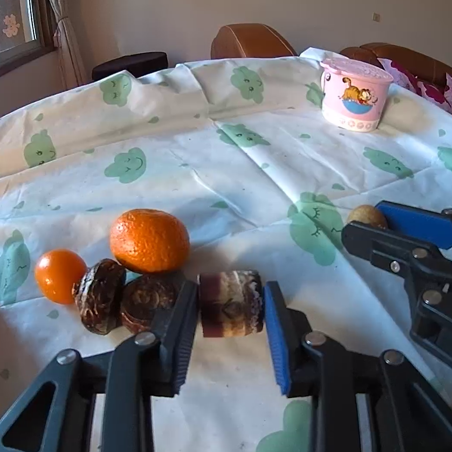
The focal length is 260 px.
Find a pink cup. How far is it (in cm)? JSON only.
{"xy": [356, 88], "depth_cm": 26.7}
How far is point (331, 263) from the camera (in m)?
0.159
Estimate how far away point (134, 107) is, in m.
0.284
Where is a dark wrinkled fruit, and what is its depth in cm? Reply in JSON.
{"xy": [146, 294], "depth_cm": 12.4}
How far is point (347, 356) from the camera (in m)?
0.068
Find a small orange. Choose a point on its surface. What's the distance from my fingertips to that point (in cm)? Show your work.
Where the fingertips would meet: at (230, 291), depth ≈ 13.1 cm
Small orange: at (148, 241), depth ≈ 13.2 cm
Ahead = object depth − fingertip depth = 13.2 − 13.1 = 0.1 cm
Right of the fingertips ≈ -4.2 cm
Down from the fingertips ≈ -2.5 cm
Total distance = √(ahead² + right² + down²) = √(0.1² + (-4.2)² + (-2.5)²) = 4.9 cm
